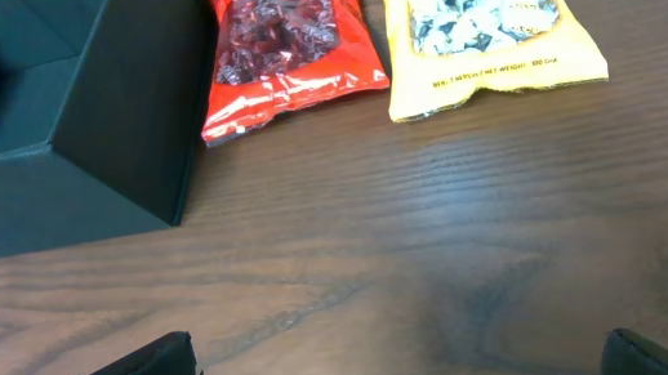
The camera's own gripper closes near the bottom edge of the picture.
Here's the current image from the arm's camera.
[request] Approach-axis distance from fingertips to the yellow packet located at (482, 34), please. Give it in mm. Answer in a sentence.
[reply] In the pointing direction, the distance still to close between the jaws and the yellow packet located at (482, 34) is 170 mm.
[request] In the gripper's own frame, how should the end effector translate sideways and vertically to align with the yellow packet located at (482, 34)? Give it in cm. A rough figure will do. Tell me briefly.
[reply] Shift 5 cm to the right and 6 cm up.
